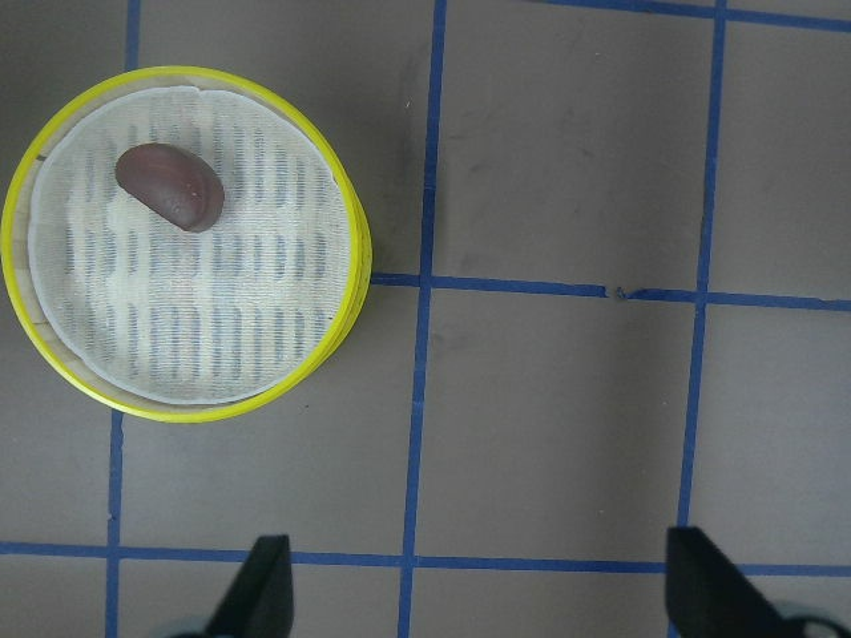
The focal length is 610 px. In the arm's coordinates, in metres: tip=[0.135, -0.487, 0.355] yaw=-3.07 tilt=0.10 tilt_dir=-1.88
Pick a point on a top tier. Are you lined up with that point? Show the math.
Top tier: at (266, 293)
Going straight down, the gripper lands at: (429, 387)
Offset right in the picture ≈ -0.114 m
Offset up in the picture ≈ 0.077 m
Picture right, in the arm's axes = (cos(yaw), sin(yaw)) = (cos(-3.07), sin(-3.07)) = (-0.997, -0.072)
Picture up, in the arm's axes = (-sin(yaw), cos(yaw)) = (0.072, -0.997)
Move = offset right * picture right + offset up * picture up = -0.114 * (-0.997, -0.072) + 0.077 * (0.072, -0.997) = (0.119, -0.069) m
New position = tip + move = (0.135, -0.487) + (0.119, -0.069) = (0.254, -0.556) m
Length of the move = sqrt(0.119^2 + (-0.069)^2) = 0.138 m
Lined up (within 0.02 m)? 0.138 >= 0.02, so no
